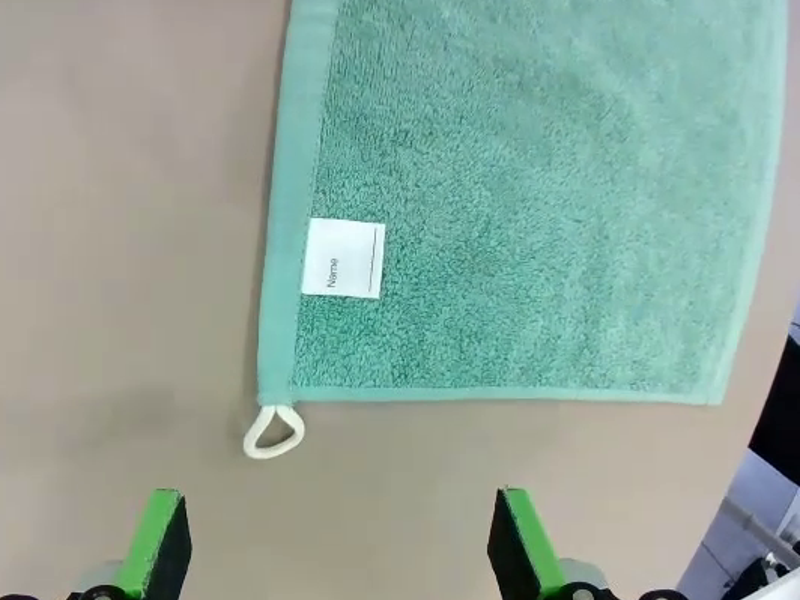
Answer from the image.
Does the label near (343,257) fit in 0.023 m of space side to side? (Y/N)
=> N
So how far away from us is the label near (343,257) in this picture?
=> approx. 0.227 m
